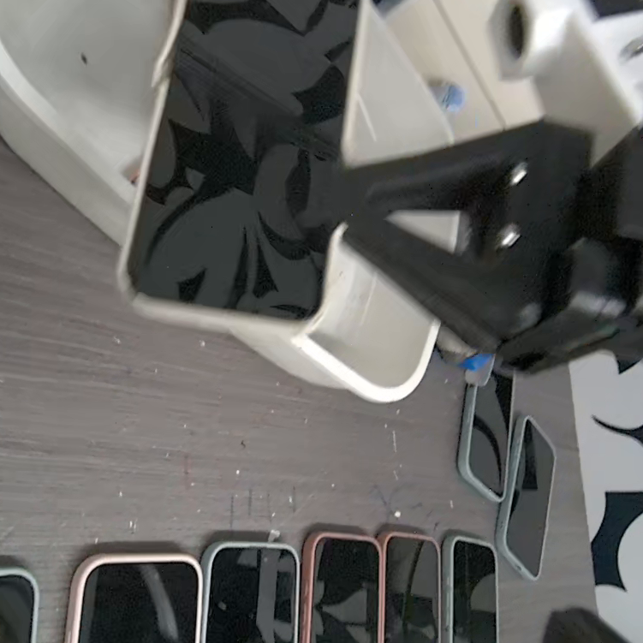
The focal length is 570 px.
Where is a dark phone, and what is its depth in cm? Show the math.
Location: (229, 248)
Edges: (162, 114), (340, 143)
Size in the image = sqrt((340 - 162)^2 + (143 - 114)^2) = 180 px
True size: about 6.5 cm
Distance from the camera = focal length * true size / size in the image = 570 * 6.5 / 180 = 20.6 cm
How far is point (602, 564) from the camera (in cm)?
74.6
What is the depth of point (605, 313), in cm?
16.9
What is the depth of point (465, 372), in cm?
57.7
